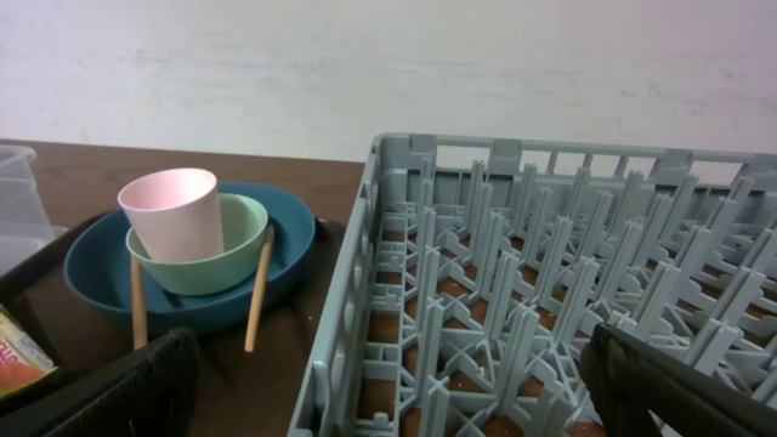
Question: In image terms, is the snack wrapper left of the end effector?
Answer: yep

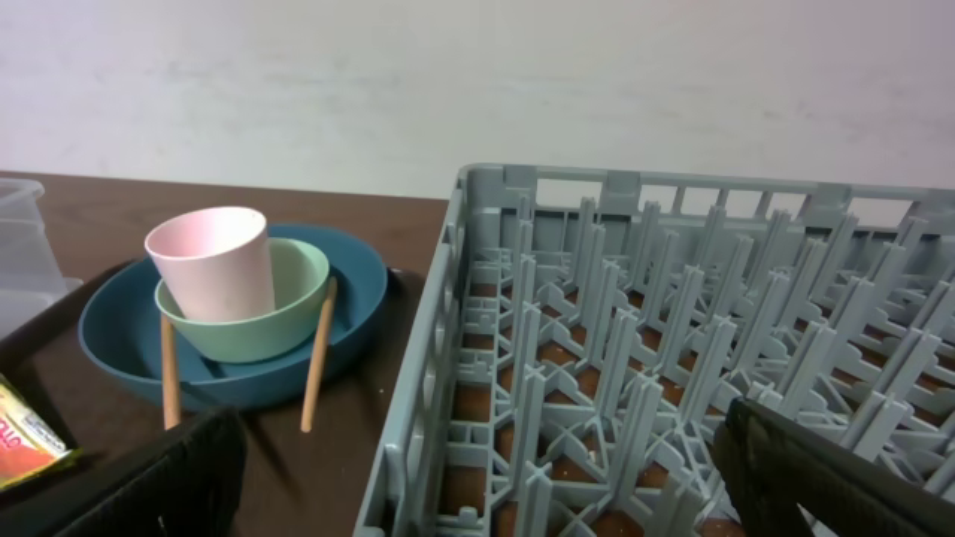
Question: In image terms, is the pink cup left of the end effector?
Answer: yep

